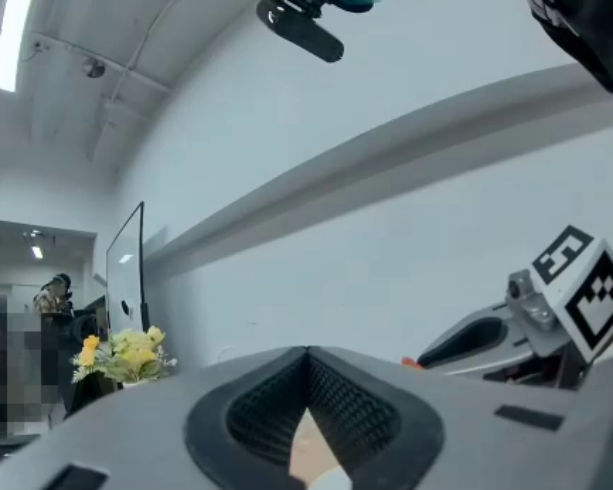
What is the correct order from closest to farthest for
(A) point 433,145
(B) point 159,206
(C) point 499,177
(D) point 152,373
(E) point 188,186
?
(D) point 152,373 → (C) point 499,177 → (A) point 433,145 → (E) point 188,186 → (B) point 159,206

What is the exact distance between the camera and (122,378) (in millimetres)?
324

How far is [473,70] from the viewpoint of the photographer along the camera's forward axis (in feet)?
1.267

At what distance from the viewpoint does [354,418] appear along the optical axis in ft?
0.222

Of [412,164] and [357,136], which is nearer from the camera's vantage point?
[357,136]

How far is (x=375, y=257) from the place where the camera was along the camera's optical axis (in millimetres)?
661

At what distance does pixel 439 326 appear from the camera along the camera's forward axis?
0.548 meters

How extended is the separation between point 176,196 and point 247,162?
0.593 meters

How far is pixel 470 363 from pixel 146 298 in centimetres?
218.5

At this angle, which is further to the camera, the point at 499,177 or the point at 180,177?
the point at 180,177

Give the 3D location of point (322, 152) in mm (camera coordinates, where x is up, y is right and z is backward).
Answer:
(278, 47, -606)

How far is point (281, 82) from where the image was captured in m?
0.736

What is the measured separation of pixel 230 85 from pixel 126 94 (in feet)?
4.778

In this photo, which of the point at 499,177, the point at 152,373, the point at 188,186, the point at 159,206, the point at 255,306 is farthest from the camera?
the point at 159,206

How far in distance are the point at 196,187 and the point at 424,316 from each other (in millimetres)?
1098

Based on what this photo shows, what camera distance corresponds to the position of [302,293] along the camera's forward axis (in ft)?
2.607

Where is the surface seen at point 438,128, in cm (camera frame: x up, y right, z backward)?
(35.8, 40.8, -54.9)

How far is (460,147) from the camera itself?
53.6 cm

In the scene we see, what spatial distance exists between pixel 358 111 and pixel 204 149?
0.802 metres

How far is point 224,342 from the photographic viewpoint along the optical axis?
1019 mm

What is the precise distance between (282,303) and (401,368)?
799 mm

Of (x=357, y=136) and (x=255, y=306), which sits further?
(x=255, y=306)

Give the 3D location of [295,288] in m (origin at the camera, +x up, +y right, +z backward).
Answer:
(-0.167, -0.043, -0.813)
